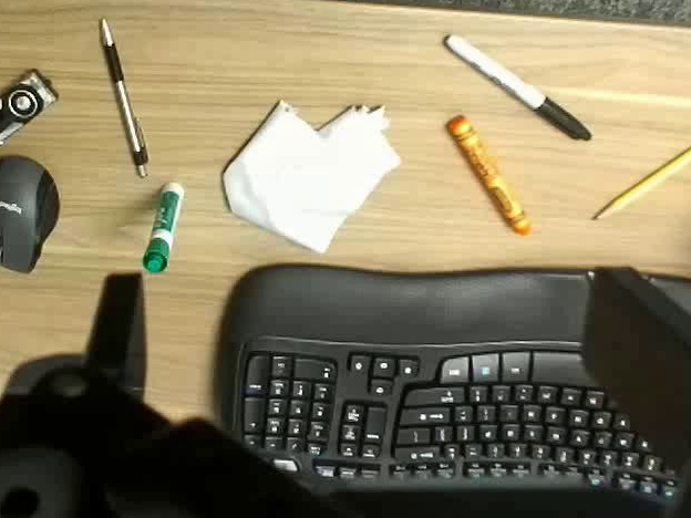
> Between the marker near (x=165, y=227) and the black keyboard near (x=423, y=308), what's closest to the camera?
The marker is nearer.
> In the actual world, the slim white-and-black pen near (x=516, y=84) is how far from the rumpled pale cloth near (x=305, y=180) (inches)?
About 6.9in, straight-line.
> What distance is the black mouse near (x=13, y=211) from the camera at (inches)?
Looks like 24.2in.
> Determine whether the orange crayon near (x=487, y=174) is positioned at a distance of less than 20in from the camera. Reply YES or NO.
NO
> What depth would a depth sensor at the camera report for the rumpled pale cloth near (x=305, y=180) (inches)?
Close to 25.9in.
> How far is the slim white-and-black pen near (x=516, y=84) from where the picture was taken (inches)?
24.9in.
